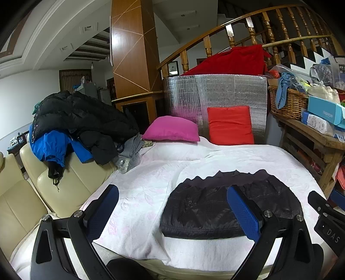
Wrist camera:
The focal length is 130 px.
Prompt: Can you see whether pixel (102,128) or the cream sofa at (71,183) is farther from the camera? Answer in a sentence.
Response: Pixel (102,128), it's more distant.

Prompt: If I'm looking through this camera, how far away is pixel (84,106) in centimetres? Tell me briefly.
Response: Roughly 59.9 centimetres.

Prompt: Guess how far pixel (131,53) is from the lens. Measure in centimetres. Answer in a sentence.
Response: That's 89.0 centimetres.

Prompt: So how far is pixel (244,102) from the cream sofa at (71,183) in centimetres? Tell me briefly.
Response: About 139.4 centimetres apart.

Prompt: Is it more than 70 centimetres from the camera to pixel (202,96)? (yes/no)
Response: yes

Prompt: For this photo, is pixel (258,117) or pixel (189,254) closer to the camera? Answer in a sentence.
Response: That would be pixel (189,254).

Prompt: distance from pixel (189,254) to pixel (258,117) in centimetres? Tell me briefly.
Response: Around 120.5 centimetres.

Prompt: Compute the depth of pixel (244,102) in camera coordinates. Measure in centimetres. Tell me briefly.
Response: About 101.0 centimetres.

